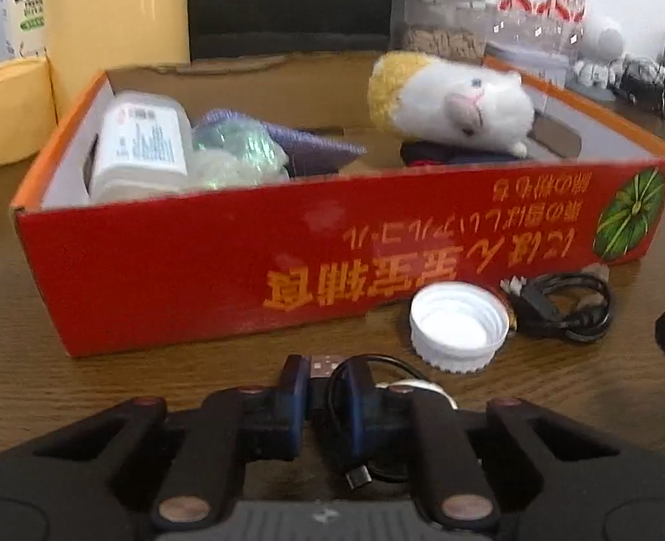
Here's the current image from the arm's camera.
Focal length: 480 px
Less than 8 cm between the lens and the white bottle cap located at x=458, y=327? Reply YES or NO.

NO.

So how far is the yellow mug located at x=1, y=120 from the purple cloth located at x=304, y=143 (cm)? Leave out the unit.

27.3

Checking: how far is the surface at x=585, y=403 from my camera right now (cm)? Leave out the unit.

17.4

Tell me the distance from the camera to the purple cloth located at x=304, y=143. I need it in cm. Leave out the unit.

25.6

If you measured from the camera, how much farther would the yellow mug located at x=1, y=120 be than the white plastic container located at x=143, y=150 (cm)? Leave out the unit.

15.6

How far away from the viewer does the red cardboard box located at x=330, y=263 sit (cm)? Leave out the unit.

18.5

